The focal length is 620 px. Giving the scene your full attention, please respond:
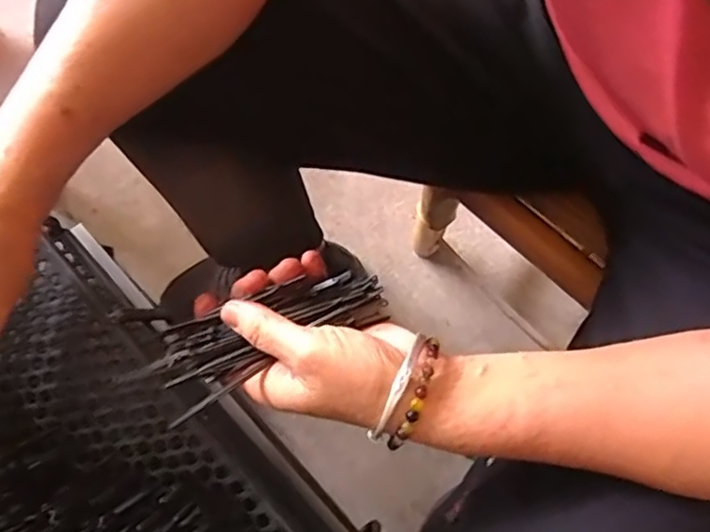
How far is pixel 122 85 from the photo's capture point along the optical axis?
33.0cm

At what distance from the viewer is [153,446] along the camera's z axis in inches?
14.26

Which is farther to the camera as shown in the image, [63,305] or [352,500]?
[352,500]

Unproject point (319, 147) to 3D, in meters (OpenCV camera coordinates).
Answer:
(-0.028, -0.092, 0.477)

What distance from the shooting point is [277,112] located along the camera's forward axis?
455mm

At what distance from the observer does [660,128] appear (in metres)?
0.311

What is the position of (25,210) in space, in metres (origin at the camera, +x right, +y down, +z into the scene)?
(-0.168, -0.028, 0.315)

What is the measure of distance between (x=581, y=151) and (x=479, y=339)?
1.309 feet

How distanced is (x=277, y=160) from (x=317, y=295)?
0.542ft

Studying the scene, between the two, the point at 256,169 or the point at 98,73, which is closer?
the point at 98,73

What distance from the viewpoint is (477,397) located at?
0.309 m

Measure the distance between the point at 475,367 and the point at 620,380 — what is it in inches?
2.78

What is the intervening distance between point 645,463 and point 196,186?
0.344 m

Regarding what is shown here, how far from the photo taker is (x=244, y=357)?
1.101 ft

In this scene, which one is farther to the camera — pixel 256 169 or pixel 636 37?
pixel 256 169

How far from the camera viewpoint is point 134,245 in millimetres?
819

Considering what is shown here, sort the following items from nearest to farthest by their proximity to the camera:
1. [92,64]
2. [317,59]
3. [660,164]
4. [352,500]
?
[92,64] < [660,164] < [317,59] < [352,500]

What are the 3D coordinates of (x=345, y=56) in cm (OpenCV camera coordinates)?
(-0.7, -14.8, 43.8)

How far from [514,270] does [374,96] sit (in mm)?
420

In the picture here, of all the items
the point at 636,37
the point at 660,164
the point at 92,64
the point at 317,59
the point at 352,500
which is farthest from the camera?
the point at 352,500

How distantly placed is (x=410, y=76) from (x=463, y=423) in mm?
257

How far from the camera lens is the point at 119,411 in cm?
36.6

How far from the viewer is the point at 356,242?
0.814 metres
